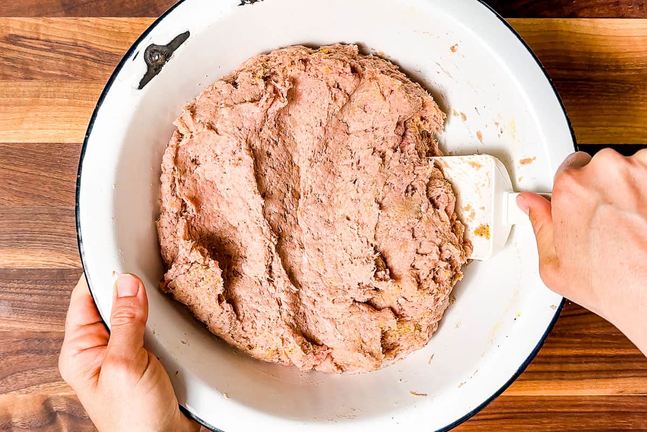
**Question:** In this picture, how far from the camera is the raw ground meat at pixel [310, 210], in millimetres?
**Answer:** 430

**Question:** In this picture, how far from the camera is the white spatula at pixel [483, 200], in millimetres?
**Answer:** 424

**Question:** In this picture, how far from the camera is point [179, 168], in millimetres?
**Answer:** 419

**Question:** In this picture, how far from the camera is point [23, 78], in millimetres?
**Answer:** 462

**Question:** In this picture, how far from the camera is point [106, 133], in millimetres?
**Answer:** 383

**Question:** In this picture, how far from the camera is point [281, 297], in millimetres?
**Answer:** 422

